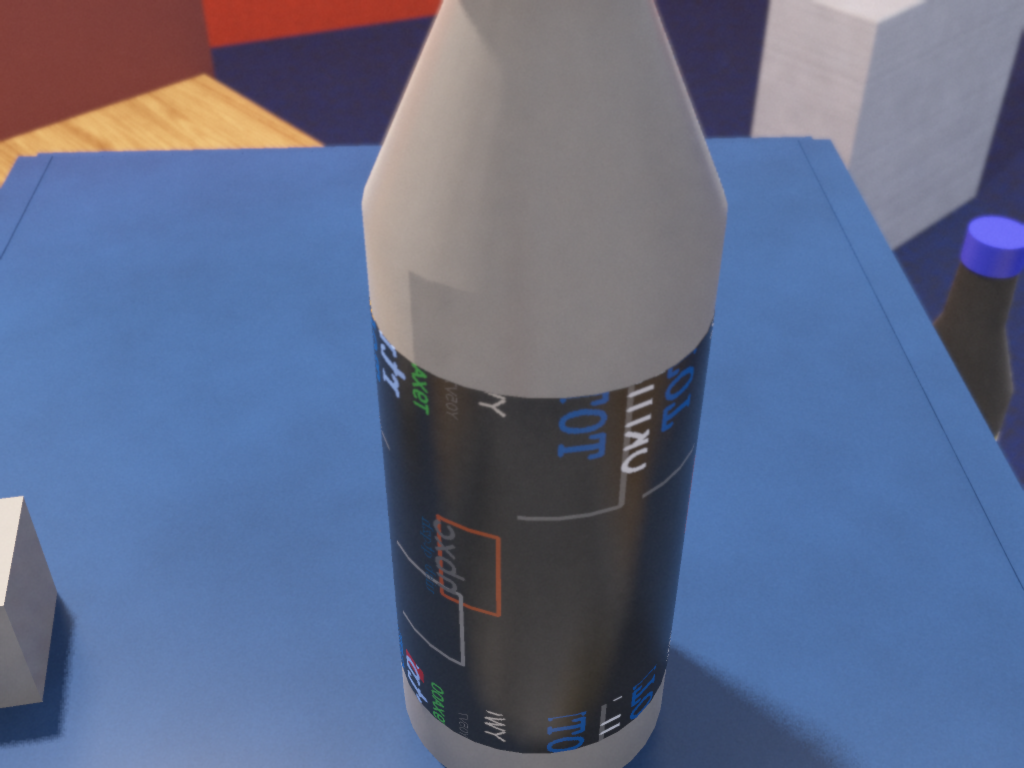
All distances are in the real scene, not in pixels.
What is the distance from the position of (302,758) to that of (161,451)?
107 millimetres

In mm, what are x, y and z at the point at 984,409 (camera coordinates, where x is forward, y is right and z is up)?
(629, 248, -13)

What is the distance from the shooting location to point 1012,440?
6.392 feet

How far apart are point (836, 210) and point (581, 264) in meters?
0.279

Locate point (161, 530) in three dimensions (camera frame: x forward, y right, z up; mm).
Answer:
(299, -88, -37)

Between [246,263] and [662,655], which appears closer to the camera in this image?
[662,655]

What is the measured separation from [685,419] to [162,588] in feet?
0.491

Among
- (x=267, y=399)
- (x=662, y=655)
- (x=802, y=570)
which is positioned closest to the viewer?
(x=662, y=655)

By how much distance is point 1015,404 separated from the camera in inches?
79.49

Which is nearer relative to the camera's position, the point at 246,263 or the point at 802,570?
the point at 802,570

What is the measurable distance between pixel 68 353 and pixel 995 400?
1.554 ft

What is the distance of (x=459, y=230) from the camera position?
0.542 feet

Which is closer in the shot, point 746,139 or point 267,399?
point 267,399

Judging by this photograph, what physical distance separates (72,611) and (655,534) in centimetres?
14.9

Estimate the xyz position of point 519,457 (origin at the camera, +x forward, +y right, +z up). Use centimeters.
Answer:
(18.4, 0.1, -1.1)

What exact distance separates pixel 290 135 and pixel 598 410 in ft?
3.418

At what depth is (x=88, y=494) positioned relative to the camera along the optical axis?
309 mm

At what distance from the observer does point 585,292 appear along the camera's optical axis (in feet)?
0.541

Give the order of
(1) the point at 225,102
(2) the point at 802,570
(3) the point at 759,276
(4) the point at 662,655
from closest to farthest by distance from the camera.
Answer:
1. (4) the point at 662,655
2. (2) the point at 802,570
3. (3) the point at 759,276
4. (1) the point at 225,102

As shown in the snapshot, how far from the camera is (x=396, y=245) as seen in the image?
173 millimetres

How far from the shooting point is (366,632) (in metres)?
0.274

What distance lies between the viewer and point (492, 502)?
0.191m

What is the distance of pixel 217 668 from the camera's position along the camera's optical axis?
26.6 centimetres
